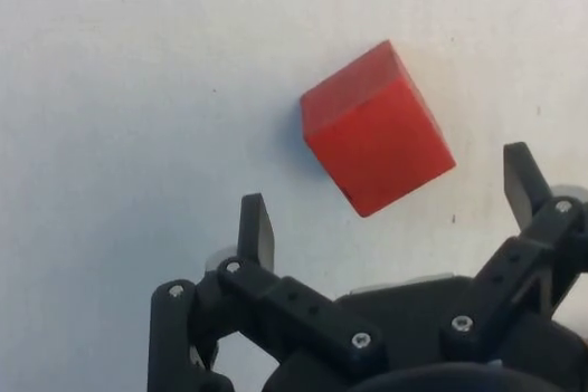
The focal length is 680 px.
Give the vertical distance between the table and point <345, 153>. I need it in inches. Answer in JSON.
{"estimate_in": 2.0}
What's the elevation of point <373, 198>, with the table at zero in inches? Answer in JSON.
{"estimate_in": 2.0}
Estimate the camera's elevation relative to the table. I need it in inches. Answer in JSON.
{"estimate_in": 12.5}
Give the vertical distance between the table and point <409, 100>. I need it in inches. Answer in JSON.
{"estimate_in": 2.2}
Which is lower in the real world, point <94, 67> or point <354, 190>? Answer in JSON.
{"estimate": "point <94, 67>"}
